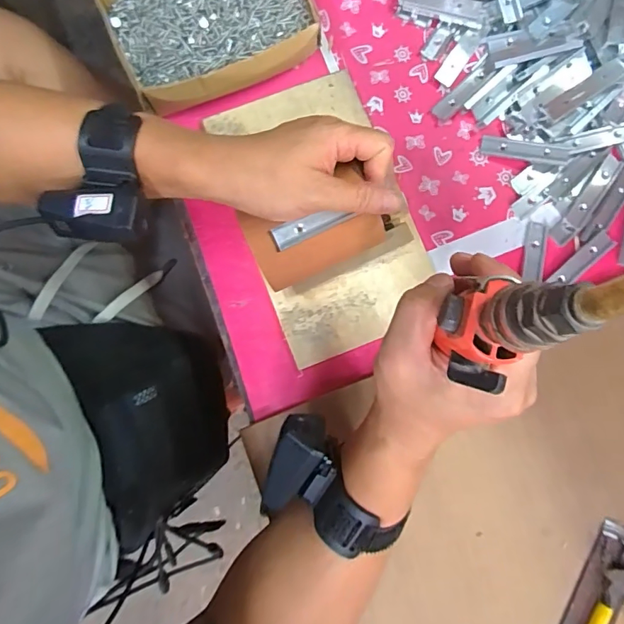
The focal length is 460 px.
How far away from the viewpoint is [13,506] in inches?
11.75

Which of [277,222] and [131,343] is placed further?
[131,343]

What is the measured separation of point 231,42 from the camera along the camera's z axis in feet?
1.238

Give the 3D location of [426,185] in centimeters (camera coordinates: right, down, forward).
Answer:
(11.0, -12.3, 42.0)

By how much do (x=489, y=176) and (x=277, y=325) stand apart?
0.796 feet

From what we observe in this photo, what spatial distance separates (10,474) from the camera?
0.307 metres

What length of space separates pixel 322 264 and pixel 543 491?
27.0cm

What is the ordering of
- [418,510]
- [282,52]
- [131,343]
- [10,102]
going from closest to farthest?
[10,102] → [282,52] → [418,510] → [131,343]

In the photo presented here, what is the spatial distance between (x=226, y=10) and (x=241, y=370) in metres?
0.318

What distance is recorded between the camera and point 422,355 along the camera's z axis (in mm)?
263

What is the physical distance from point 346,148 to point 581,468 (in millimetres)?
338

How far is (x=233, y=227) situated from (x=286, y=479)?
8.52 inches

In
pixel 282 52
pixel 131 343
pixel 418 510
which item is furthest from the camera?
pixel 131 343

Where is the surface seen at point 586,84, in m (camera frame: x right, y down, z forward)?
(0.245, -0.204, 0.370)

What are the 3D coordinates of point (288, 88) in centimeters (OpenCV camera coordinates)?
(-2.2, -21.4, 41.4)

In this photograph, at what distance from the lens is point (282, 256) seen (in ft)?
1.154

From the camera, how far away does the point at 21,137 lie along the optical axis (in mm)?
310

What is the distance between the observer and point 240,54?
1.231 ft

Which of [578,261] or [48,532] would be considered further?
[578,261]

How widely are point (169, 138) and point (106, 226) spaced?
0.233 ft

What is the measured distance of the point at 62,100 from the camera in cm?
30.9

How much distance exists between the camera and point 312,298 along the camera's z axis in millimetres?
421
